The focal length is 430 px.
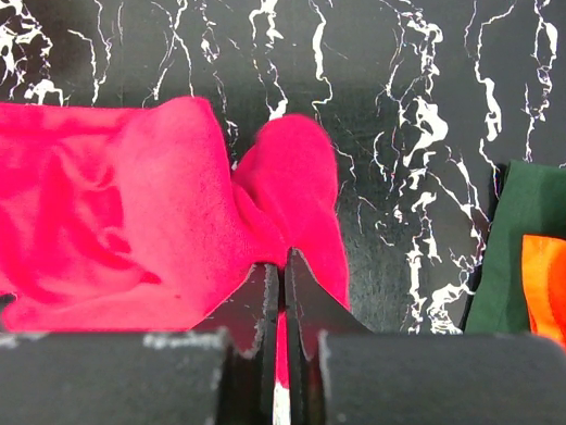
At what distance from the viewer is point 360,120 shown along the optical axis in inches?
13.57

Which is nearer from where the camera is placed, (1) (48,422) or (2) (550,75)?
(1) (48,422)

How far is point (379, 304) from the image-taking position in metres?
0.338

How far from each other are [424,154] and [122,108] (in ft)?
0.812

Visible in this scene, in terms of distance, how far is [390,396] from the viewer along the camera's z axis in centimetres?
3.1

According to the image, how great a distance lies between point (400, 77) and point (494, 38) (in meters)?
0.089

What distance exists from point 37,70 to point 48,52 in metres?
0.017

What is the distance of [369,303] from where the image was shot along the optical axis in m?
0.338

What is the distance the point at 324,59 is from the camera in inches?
13.65

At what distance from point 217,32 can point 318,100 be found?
10.1 centimetres

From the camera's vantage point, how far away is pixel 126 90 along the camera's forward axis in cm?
34.3

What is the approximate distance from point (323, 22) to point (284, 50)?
0.041 m

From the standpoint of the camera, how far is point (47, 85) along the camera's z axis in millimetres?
342

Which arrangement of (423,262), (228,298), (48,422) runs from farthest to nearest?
(423,262) > (228,298) > (48,422)

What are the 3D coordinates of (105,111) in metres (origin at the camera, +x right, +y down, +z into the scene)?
(-0.131, -0.075, 0.314)

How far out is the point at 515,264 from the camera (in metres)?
0.329

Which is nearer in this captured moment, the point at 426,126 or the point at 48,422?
the point at 48,422

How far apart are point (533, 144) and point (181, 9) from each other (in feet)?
1.022

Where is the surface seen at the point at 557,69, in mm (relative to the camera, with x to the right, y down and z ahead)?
(231, -121, 350)

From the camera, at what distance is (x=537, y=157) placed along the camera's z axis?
0.345 meters

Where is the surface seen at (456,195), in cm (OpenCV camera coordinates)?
(14.1, -1.4, 34.3)

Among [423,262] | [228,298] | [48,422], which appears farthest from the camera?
[423,262]

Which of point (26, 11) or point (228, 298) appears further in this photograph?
point (26, 11)
